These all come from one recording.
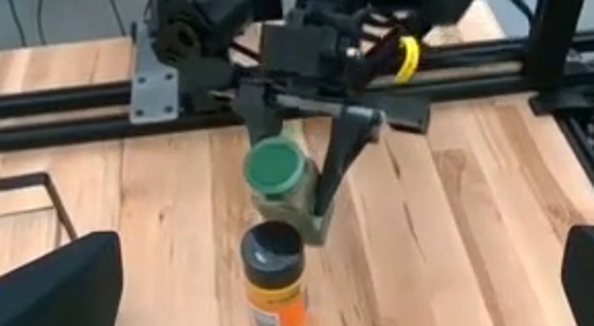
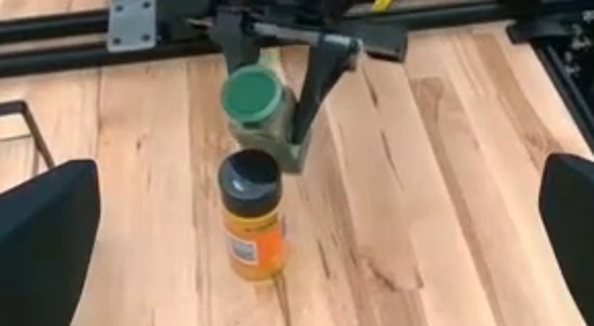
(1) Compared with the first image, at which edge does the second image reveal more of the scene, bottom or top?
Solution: bottom
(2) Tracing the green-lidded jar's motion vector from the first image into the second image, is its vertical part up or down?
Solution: up
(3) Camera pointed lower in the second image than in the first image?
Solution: yes
